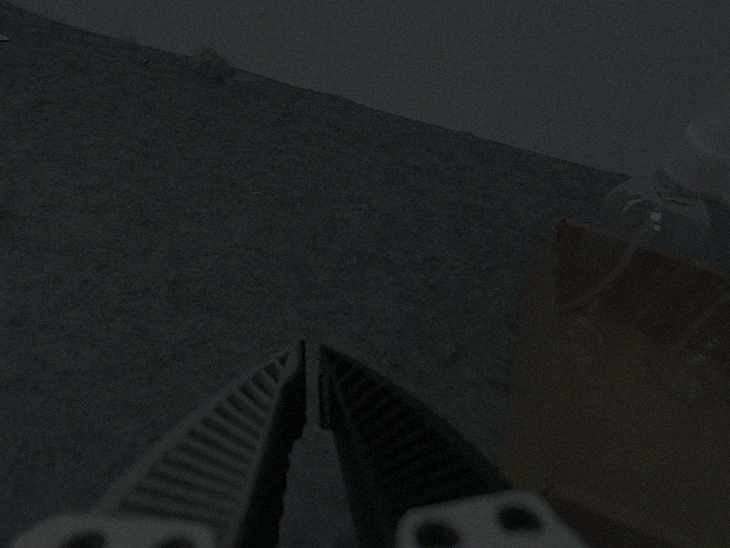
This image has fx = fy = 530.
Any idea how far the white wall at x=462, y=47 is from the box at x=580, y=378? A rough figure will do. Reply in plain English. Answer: The real-world distance between the white wall at x=462, y=47 and the box at x=580, y=378 is approximately 10 inches.
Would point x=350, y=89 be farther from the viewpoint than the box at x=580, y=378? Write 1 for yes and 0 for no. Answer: 1
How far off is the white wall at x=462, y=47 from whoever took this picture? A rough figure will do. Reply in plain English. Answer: The distance between the lens and the white wall at x=462, y=47 is 15 inches.
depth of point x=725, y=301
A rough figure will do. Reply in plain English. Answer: Point x=725, y=301 sits 11 inches from the camera.
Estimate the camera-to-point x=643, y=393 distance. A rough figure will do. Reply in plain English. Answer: The camera is separated from point x=643, y=393 by 10 inches.
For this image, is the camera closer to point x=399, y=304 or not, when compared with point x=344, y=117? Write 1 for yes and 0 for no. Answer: 1
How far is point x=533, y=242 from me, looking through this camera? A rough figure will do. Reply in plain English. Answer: Point x=533, y=242 appears at a camera distance of 13 inches.
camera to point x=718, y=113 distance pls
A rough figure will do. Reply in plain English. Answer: In camera coordinates, point x=718, y=113 has a depth of 7 inches.
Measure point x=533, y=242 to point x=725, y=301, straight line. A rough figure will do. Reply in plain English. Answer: The direct distance between point x=533, y=242 and point x=725, y=301 works out to 4 inches.
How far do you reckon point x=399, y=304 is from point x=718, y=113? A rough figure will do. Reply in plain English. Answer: The distance from point x=399, y=304 to point x=718, y=113 is 6 inches.
